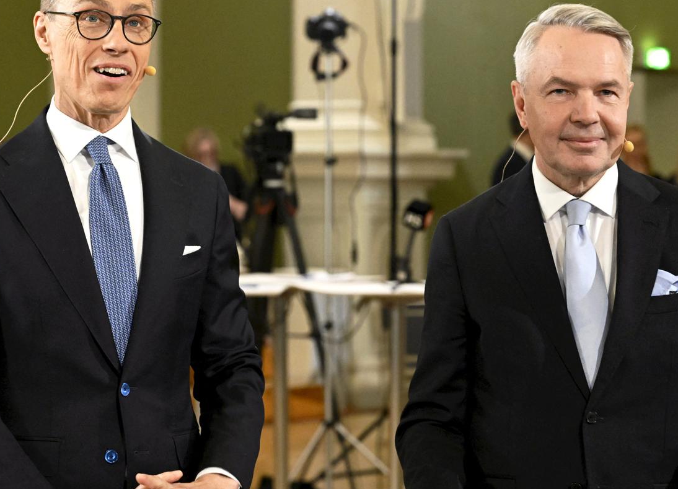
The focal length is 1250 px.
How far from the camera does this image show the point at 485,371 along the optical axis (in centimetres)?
180

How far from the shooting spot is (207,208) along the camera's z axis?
1849mm

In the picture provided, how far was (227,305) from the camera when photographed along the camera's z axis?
1.85 m

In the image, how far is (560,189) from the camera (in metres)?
1.83

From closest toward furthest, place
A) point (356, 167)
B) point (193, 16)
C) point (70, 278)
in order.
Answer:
point (70, 278) → point (356, 167) → point (193, 16)

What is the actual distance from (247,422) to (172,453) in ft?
0.38

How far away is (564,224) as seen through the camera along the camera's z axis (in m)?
1.83

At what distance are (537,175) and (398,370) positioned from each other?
2.33 meters

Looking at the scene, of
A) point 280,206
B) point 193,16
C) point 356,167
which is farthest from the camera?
point 193,16

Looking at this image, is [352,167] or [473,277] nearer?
[473,277]

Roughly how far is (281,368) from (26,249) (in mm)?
2527

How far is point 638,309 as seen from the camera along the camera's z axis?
69.2 inches

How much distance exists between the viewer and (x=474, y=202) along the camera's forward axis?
6.29 feet

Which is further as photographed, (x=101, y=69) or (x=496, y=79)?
(x=496, y=79)

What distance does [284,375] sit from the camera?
4.19 metres

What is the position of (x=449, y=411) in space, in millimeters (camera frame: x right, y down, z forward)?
(159, 242, 1800)

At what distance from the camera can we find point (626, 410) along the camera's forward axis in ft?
5.78

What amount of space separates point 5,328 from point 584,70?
87 cm

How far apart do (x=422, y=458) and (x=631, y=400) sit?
31 centimetres

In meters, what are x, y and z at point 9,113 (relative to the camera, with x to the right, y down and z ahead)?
(-2.17, -0.86, 8.19)

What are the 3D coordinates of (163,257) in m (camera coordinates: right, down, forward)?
(-0.25, 0.02, 1.76)

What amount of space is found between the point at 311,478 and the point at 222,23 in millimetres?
4518
